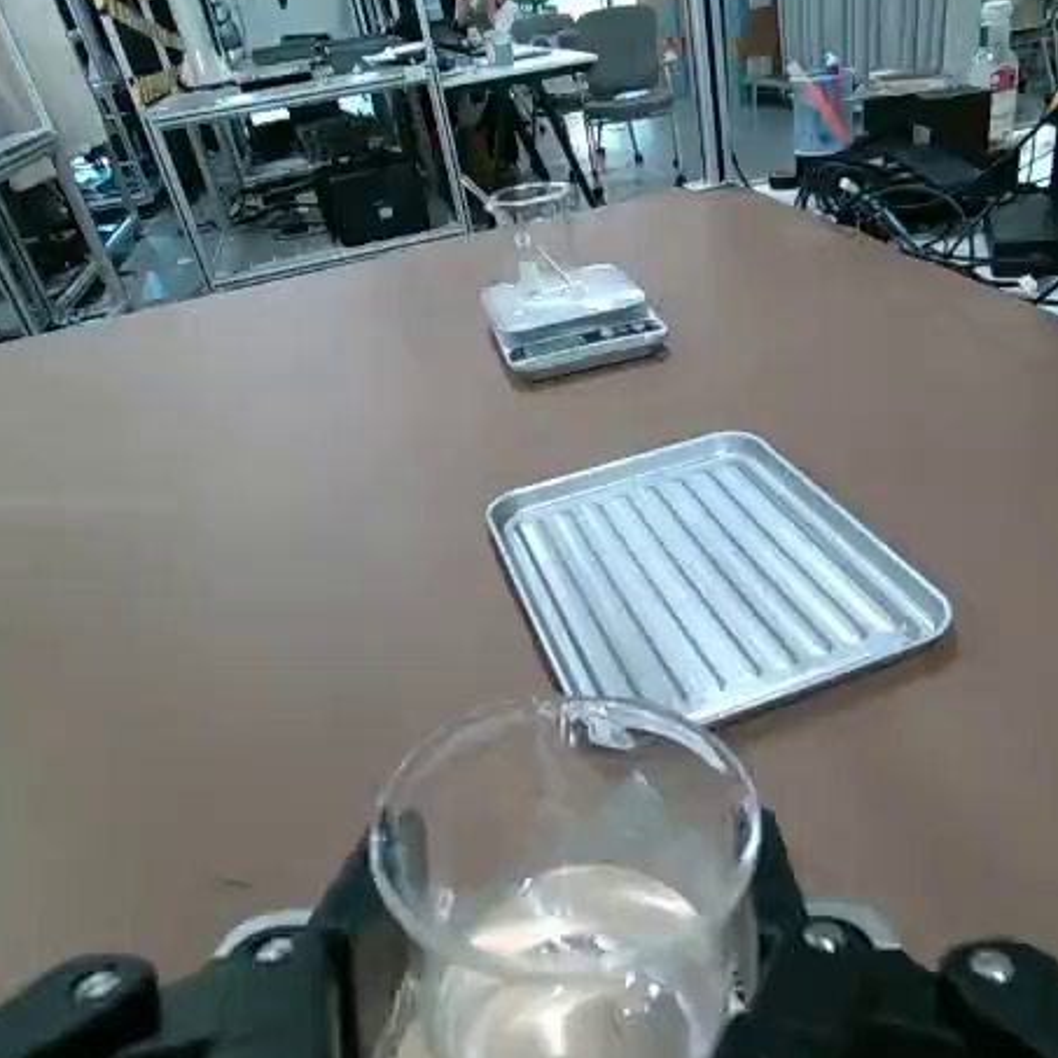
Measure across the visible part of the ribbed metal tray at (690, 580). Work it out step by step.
Physical span ≈ 19.5 cm
Opposite edges: (539, 632), (860, 525)
Span in pixels = sqrt((860 - 539)^2 + (632 - 525)^2) = 338 px
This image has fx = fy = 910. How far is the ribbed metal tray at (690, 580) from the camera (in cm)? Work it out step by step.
Distance from the camera = focal length * physical span / span in pixels = 910 * 19.5 / 338 = 52.5 cm
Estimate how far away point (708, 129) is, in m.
1.319
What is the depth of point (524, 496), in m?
0.610
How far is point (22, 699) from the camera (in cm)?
51.5
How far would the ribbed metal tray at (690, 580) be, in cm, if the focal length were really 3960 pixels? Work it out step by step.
Distance from the camera = focal length * physical span / span in pixels = 3960 * 19.5 / 338 = 228.5 cm
